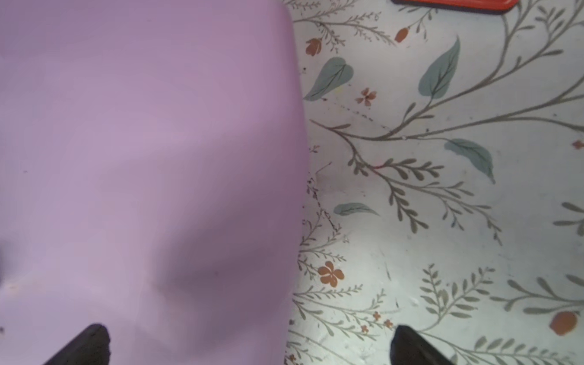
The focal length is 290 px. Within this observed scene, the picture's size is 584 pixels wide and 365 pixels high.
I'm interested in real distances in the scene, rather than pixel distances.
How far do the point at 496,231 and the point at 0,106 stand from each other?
227 mm

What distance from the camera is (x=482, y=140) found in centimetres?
16.3

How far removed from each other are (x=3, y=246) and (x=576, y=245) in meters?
0.243

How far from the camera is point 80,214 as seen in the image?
4.17 inches

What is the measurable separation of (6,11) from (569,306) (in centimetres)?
27.0

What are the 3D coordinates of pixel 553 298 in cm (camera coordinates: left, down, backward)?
(-11.6, 4.9, -15.0)

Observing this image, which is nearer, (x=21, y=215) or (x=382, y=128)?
(x=21, y=215)

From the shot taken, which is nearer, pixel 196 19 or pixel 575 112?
pixel 196 19

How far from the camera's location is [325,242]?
0.183 metres

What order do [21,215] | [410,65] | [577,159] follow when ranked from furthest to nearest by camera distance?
[410,65] > [577,159] > [21,215]

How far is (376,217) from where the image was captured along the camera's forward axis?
17.6 centimetres

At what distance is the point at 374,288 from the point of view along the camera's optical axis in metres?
0.173

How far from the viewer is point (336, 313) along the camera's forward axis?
0.178m

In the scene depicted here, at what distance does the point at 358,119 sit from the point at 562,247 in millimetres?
108

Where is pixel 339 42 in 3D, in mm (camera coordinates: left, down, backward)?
(-29, -85, -192)

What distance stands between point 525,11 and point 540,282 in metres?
0.124

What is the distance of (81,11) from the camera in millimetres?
108

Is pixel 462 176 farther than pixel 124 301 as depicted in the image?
Yes

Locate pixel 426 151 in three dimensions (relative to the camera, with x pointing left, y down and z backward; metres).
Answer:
(-0.072, -0.016, -0.171)

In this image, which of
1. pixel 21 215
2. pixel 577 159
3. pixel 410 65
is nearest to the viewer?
pixel 21 215

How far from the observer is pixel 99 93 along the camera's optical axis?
0.107m

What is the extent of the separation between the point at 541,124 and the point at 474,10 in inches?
2.54

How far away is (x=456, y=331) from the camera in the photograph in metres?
0.160
